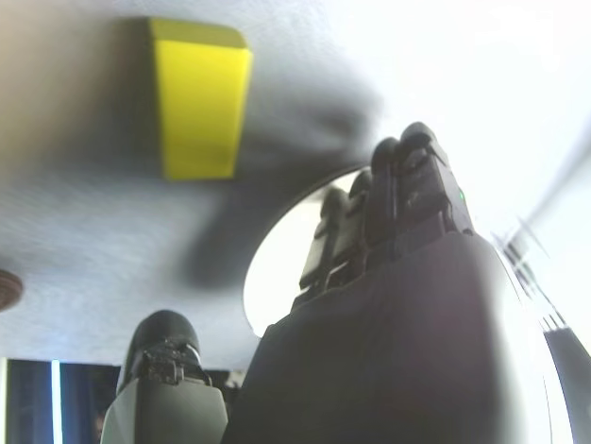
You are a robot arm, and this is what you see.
**At what distance from the camera does the surface at (582,183) appear? (Unit: cm) A rough figure will do. Digits only.**
38

**closest to cam between the surface at (364,25) and the surface at (1,25)?**
surface at (1,25)

**Where along the depth axis is the surface at (36,44), counting from the camera? (Unit: cm) A rough figure will do. Digits only.**
12

**Which is farther away in this picture, the surface at (53,44) or the surface at (0,182)?**
surface at (0,182)

**Work out how far the surface at (135,26) is from the camera's viewpoint. (Unit: cm) A rough figure will do. Digits only.**
12

**how far away is the surface at (36,44) from the surface at (135,26)
(Unit: cm) A rough figure will do. Digits only.**
4

**Estimate the true distance between the surface at (364,25) and the surface at (53,44). (Unit: cm) A rough figure will do. Digits only.**
13

**For the log: distance between the surface at (582,183) and the surface at (1,25)? (Unit: cm) A rough figure will do. Digits only.**
54

